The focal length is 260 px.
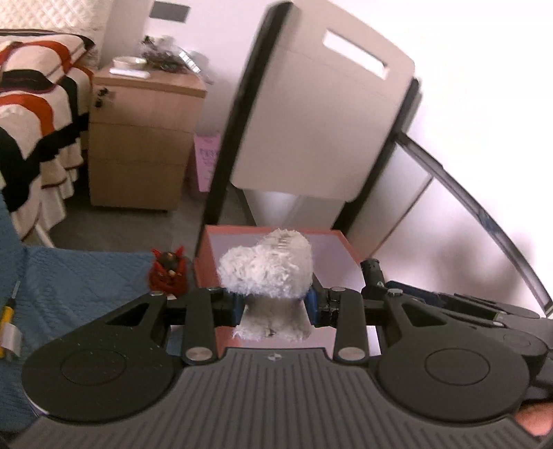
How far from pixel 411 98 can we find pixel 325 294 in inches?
19.85

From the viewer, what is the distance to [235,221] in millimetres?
1268

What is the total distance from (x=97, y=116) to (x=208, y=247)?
0.693 metres

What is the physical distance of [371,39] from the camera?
0.343 meters

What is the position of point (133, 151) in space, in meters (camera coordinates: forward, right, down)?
(0.836, -0.527, -0.243)

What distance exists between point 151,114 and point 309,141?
2.084 feet

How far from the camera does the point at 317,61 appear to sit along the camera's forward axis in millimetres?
344

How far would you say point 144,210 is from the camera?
3.518 ft

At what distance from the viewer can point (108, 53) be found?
0.809 m

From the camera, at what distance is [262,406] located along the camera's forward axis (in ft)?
0.141

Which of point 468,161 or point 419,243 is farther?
point 419,243

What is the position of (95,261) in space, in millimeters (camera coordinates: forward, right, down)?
(397, -340, 85)

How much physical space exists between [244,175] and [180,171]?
2.162 ft

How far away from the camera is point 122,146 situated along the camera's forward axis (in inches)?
31.73

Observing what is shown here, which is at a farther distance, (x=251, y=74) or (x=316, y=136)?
(x=316, y=136)

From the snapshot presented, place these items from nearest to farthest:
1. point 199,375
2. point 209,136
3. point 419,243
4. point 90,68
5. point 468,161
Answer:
point 199,375 → point 468,161 → point 419,243 → point 90,68 → point 209,136

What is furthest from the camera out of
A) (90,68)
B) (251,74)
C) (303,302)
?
(90,68)

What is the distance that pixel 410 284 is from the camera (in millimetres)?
474

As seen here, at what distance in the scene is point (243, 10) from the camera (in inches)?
36.94

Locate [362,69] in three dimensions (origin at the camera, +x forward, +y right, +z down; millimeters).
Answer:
(376, 151, -254)

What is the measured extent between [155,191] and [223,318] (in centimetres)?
103.7

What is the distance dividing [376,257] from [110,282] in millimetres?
553

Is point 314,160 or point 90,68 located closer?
point 314,160
